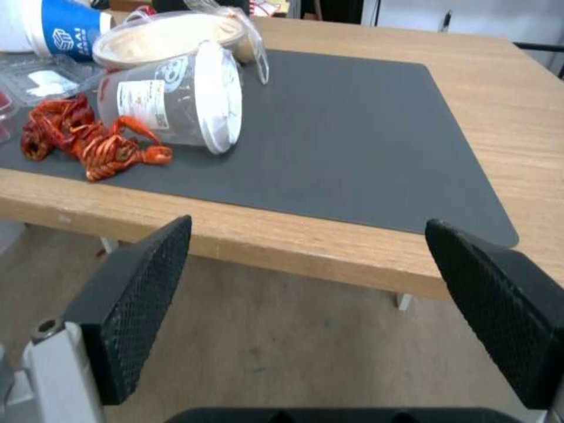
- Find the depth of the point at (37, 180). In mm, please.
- 280 mm.
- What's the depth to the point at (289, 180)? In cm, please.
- 28.2 cm.
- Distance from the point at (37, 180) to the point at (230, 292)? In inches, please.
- 33.7 in.
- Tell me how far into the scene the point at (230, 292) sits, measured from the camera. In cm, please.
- 109.7 cm.
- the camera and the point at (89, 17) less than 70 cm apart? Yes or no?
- Yes.
